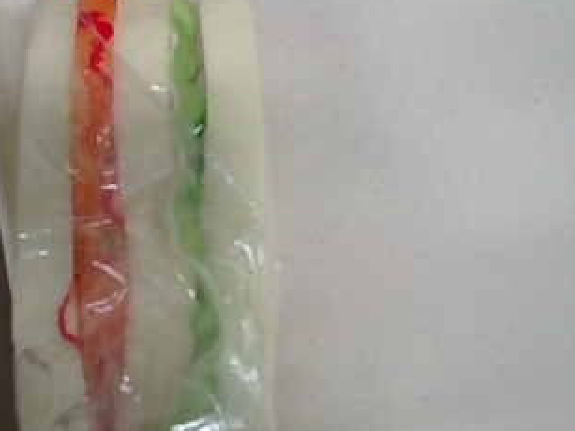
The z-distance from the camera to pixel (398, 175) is 214 mm.
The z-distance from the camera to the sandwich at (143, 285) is 108 mm.
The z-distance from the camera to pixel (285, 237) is 213 mm.
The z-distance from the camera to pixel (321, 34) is 200 mm.
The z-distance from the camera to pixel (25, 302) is 107 mm.
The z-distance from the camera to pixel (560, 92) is 215 mm.
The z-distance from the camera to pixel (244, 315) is 112 mm.
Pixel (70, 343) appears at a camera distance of 105 mm.
